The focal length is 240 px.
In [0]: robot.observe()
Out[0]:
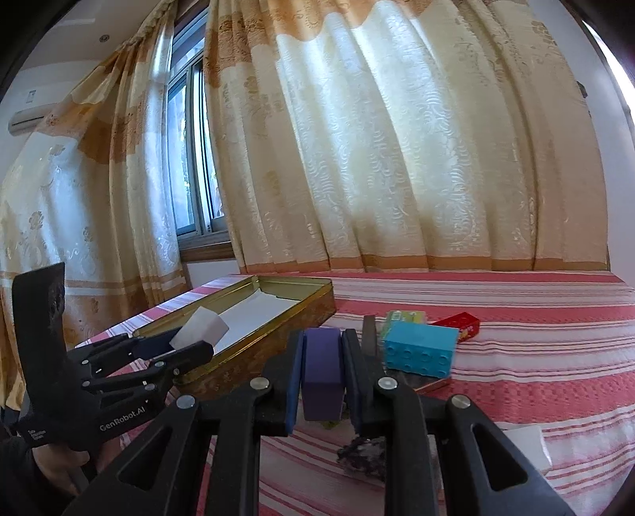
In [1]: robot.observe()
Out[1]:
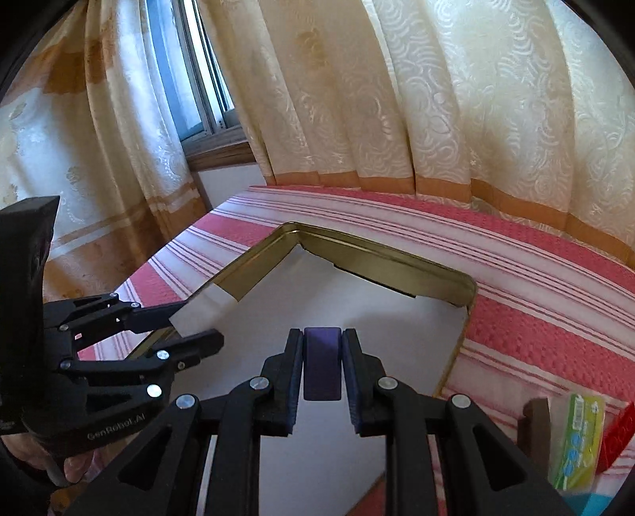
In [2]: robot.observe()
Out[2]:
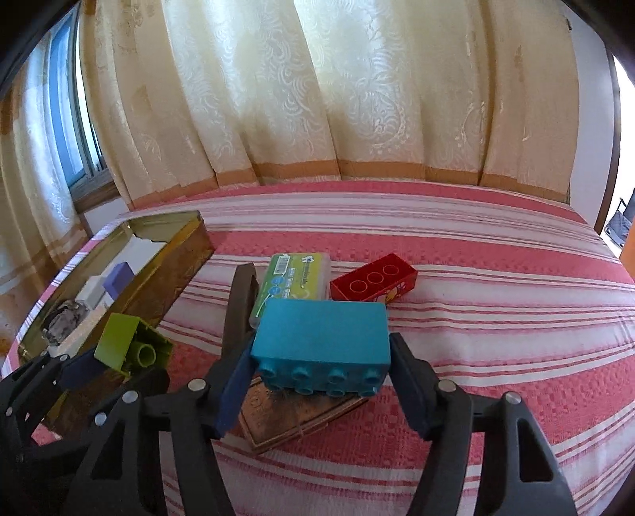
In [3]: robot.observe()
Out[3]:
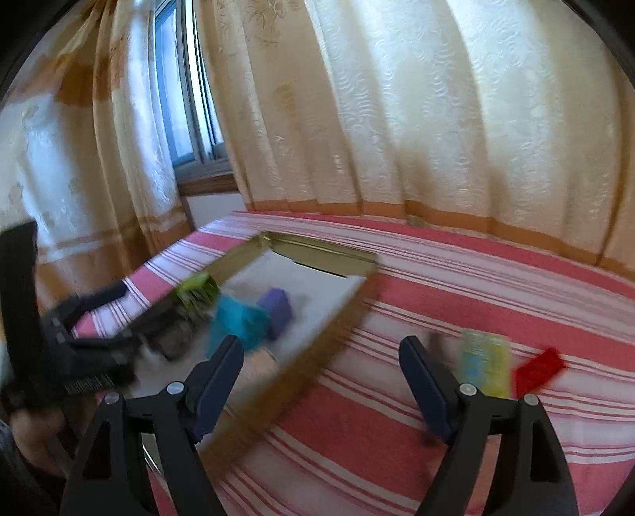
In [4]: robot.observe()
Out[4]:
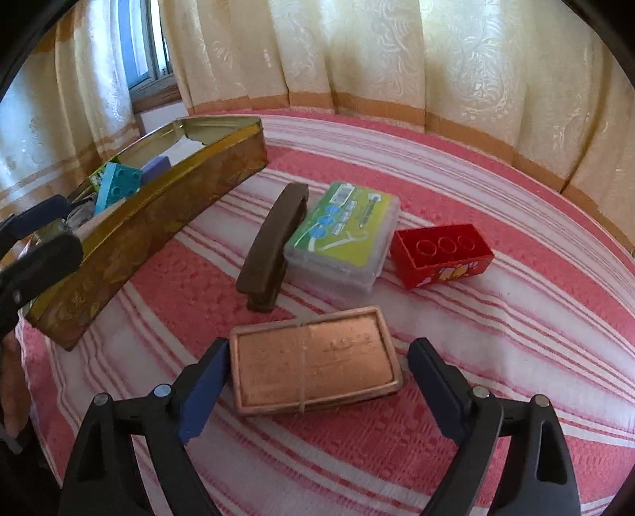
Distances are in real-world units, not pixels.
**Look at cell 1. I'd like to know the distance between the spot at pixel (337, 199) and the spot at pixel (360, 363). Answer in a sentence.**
The distance from the spot at pixel (337, 199) to the spot at pixel (360, 363) is 346 mm.

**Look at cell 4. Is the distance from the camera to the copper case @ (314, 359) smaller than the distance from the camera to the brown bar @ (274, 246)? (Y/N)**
Y

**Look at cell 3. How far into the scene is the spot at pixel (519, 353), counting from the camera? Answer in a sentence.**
The depth of the spot at pixel (519, 353) is 173 mm.

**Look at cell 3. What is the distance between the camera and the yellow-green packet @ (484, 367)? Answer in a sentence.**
The estimated depth of the yellow-green packet @ (484, 367) from the camera is 151 mm.

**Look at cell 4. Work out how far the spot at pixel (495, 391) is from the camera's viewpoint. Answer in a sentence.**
From where the picture was taken, the spot at pixel (495, 391) is about 96 mm away.

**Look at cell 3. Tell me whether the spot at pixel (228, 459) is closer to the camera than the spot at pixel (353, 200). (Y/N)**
Y

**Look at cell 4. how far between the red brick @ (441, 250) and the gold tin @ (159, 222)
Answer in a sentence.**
Taking depth into account, the red brick @ (441, 250) and the gold tin @ (159, 222) are 203 mm apart.

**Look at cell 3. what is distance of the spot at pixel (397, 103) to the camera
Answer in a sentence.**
From the lens, the spot at pixel (397, 103) is about 334 mm away.

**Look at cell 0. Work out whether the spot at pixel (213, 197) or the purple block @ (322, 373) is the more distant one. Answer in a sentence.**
Out of the spot at pixel (213, 197) and the purple block @ (322, 373), the one further from the camera is the spot at pixel (213, 197).

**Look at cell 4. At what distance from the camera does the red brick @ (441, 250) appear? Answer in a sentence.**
The estimated depth of the red brick @ (441, 250) from the camera is 132 mm.

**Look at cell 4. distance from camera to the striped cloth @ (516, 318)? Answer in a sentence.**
The camera is separated from the striped cloth @ (516, 318) by 122 mm.

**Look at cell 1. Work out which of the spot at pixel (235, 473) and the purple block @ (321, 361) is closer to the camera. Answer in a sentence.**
The nearer to the camera, of the spot at pixel (235, 473) and the purple block @ (321, 361), is the spot at pixel (235, 473).

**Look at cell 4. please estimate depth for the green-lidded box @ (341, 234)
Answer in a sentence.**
From the lens, the green-lidded box @ (341, 234) is about 134 mm away.

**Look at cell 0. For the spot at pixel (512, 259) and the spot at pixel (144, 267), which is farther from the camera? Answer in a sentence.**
Of the spot at pixel (512, 259) and the spot at pixel (144, 267), the one with the larger depth is the spot at pixel (144, 267).

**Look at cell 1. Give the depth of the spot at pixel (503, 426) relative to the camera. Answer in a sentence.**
The spot at pixel (503, 426) appears at a camera distance of 107 mm.

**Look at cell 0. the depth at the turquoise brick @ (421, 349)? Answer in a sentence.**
The image puts the turquoise brick @ (421, 349) at a depth of 187 mm.

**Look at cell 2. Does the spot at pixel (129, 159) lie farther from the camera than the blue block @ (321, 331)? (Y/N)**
Y

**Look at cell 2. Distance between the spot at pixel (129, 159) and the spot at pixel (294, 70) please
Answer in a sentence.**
The estimated distance from the spot at pixel (294, 70) to the spot at pixel (129, 159) is 436 mm.

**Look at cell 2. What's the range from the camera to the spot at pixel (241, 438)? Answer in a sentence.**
The distance between the lens and the spot at pixel (241, 438) is 118 mm.

